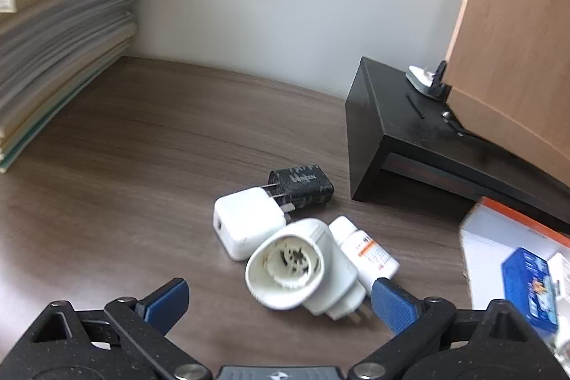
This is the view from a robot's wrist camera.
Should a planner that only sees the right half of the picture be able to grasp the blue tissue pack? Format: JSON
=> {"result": "yes"}
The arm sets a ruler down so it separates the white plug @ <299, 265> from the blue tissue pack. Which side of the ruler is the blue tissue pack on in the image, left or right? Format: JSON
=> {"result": "right"}
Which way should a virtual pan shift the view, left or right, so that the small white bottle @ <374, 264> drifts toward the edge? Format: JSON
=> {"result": "left"}
